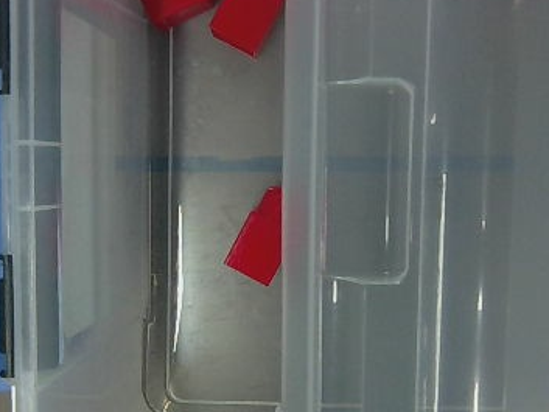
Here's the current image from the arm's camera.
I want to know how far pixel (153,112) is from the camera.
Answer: Around 446 mm
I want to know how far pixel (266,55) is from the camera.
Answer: Around 443 mm
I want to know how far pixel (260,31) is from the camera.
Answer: Around 414 mm
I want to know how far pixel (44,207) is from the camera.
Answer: Around 266 mm
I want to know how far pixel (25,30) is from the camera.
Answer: Around 254 mm
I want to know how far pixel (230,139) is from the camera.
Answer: Around 448 mm
